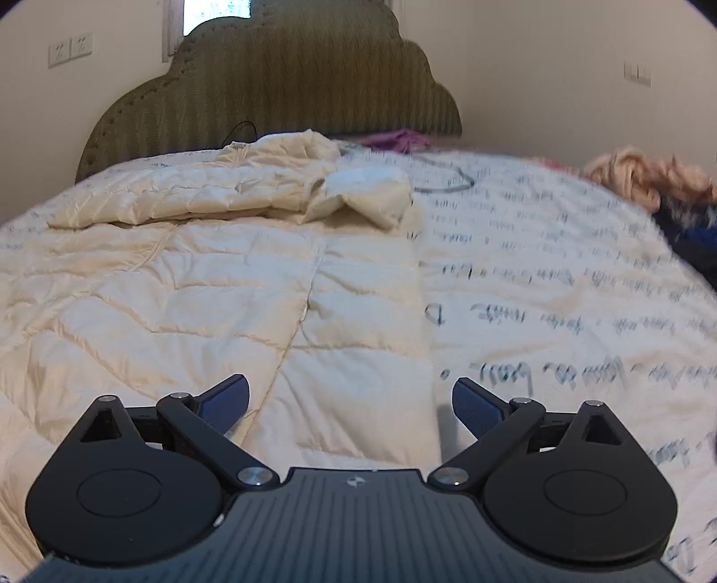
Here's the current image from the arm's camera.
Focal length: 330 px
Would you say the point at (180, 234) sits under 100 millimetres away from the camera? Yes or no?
no
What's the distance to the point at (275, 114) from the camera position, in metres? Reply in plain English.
Measured from the camera, the point at (275, 114) is 1.19 metres away.
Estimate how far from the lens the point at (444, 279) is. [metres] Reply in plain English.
The point at (444, 279) is at a depth of 0.27 metres.
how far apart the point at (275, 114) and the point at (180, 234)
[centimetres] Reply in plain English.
A straight line from the point at (275, 114) to the point at (180, 234) would be 113 centimetres long.
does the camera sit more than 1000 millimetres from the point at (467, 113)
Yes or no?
yes
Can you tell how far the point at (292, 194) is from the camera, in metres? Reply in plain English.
The z-distance from the camera to the point at (292, 194) is 0.34 metres.
